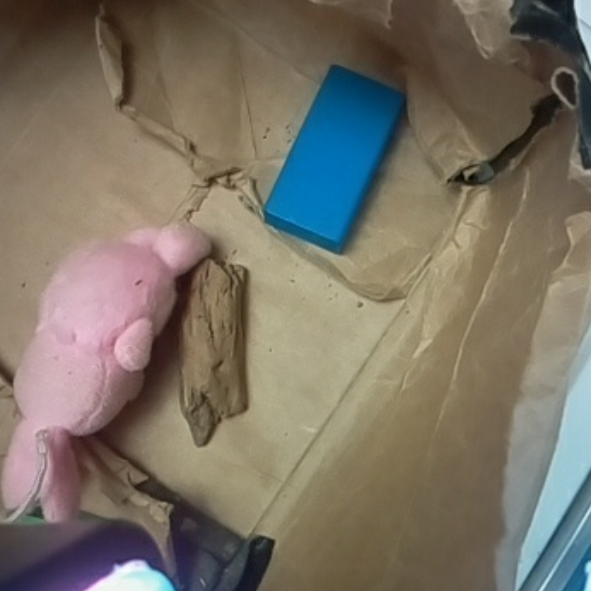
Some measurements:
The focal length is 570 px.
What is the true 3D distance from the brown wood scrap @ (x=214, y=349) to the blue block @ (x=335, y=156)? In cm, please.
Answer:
8.0 centimetres
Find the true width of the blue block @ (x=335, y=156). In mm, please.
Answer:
30 millimetres
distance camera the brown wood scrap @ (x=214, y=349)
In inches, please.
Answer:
7.7 inches
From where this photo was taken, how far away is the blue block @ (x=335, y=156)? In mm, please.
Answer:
197 millimetres
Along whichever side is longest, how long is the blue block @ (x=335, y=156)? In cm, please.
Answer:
6.3 centimetres
